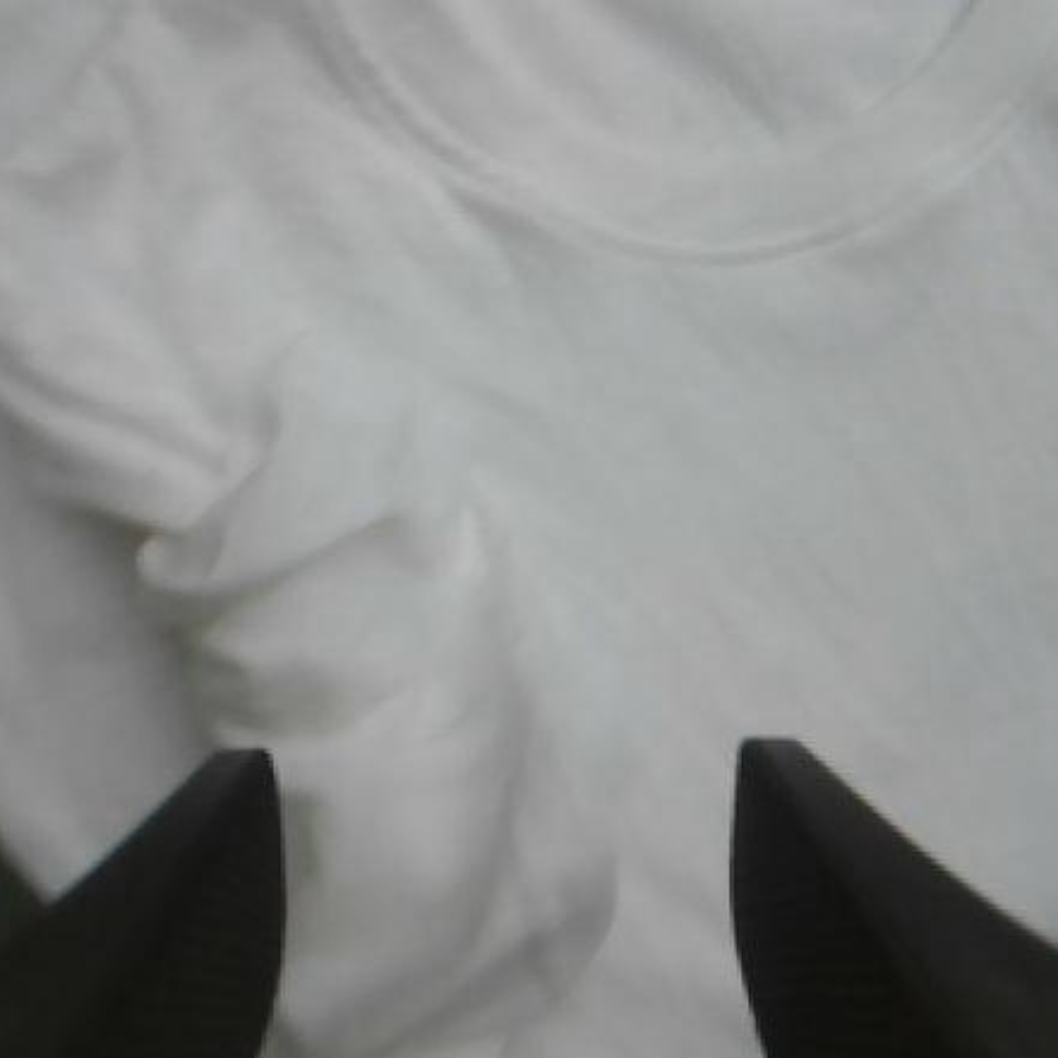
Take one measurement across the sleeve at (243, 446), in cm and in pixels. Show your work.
Actual span ≈ 21.8 cm
Endpoints: (74, 94), (521, 1026)
Span in pixels = sqrt((521 - 74)^2 + (1026 - 94)^2) = 1034 px
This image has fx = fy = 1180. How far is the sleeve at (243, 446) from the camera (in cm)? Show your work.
Depth = focal length * actual span / span in pixels = 1180 * 21.8 / 1034 = 24.9 cm
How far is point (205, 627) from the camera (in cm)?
24.8
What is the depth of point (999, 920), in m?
0.08
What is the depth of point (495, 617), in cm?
25.7
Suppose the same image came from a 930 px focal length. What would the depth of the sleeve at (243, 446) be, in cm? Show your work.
Depth = focal length * actual span / span in pixels = 930 * 21.8 / 1034 = 19.6 cm
